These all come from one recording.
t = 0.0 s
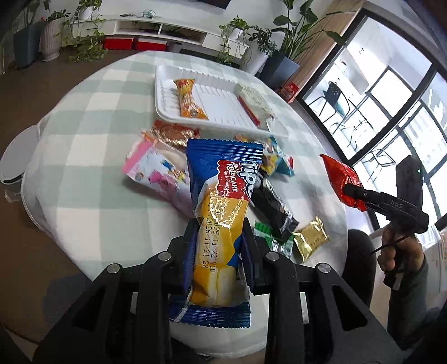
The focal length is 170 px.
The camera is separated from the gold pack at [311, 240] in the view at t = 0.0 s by 21.7 cm.
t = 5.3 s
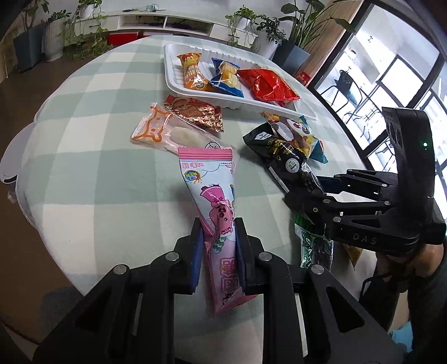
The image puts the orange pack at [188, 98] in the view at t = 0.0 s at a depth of 27.7 cm.
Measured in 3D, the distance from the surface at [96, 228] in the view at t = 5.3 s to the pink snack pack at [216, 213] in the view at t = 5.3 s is 9.3 cm.
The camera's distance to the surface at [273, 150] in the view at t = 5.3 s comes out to 18.3 cm.
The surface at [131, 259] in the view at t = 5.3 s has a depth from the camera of 10.3 cm.
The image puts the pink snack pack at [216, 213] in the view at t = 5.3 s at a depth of 10.9 cm.
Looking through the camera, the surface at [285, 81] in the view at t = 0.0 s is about 210.8 cm away.
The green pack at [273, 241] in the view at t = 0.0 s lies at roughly 20.2 cm from the camera.
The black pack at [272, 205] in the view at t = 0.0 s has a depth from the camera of 21.6 cm.
